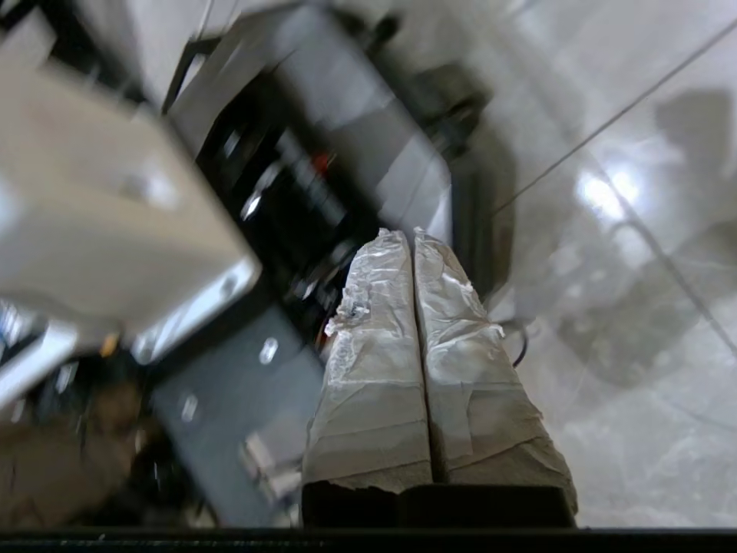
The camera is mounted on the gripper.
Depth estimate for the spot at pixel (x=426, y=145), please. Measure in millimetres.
That's 457 millimeters.
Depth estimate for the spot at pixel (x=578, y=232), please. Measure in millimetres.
626 millimeters.
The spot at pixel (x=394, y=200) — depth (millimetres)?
It's 499 millimeters away.
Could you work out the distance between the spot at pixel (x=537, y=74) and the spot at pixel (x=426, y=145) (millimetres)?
Roughly 247 millimeters.
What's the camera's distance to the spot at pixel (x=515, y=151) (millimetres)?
The depth is 648 millimeters.
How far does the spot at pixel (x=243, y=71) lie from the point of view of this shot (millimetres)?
The spot at pixel (x=243, y=71) sits about 585 millimeters away.
